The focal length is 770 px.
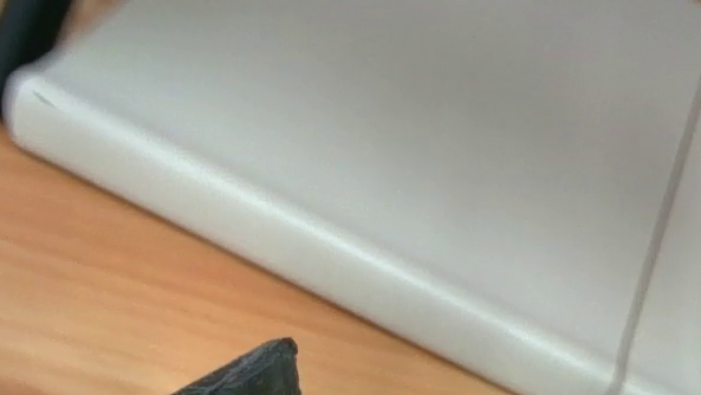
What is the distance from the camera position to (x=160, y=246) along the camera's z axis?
0.963ft

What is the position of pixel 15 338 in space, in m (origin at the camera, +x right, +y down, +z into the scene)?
(-0.103, 0.046, 0.267)

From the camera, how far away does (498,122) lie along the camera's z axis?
32.1cm

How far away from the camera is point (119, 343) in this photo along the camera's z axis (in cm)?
27.0

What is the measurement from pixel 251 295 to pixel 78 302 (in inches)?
2.16

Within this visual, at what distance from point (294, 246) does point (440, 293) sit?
0.175 ft

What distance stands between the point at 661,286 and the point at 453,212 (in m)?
0.088

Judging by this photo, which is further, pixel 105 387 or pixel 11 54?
pixel 11 54

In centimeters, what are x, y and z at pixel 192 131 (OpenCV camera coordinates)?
(-5.4, -2.2, 29.3)

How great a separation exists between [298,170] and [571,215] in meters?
0.107

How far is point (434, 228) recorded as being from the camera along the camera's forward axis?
0.284 metres

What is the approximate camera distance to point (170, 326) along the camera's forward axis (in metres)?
0.276

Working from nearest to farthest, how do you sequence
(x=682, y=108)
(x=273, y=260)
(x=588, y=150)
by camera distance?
(x=273, y=260) < (x=588, y=150) < (x=682, y=108)

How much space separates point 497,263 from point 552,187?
0.048 m

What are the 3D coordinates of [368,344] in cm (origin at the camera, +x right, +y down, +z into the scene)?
(0.7, 5.4, 28.1)

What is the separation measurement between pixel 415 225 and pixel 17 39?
147 mm

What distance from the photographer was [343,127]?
30.5cm

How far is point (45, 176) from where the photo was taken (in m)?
0.304

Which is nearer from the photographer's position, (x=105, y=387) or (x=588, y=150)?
(x=105, y=387)

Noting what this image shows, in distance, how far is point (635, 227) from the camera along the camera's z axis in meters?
0.300

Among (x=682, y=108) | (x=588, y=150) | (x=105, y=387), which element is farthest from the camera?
(x=682, y=108)

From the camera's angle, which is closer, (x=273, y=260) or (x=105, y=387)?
(x=105, y=387)

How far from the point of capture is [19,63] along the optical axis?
296mm
